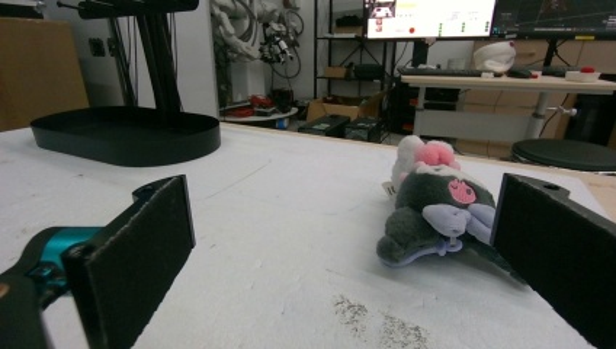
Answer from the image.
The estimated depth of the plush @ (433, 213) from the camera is 19 cm.
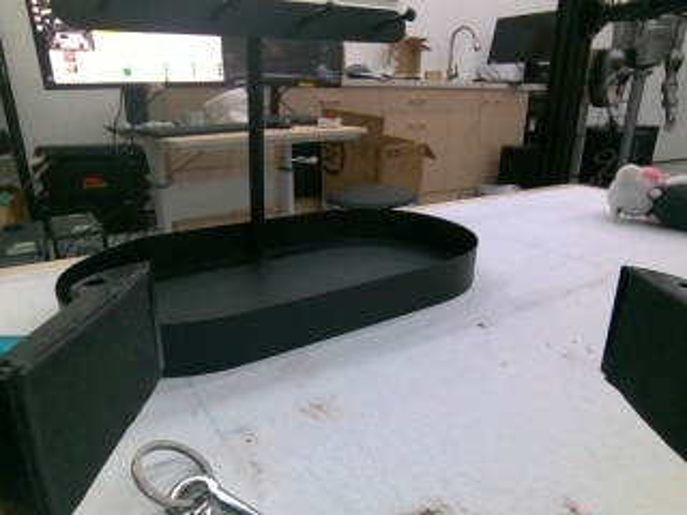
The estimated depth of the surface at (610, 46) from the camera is 314 cm.
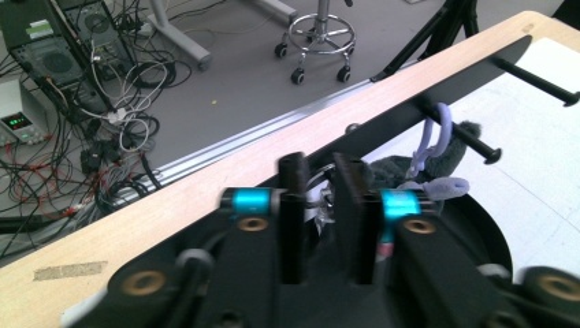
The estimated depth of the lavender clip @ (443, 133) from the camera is 14 cm.
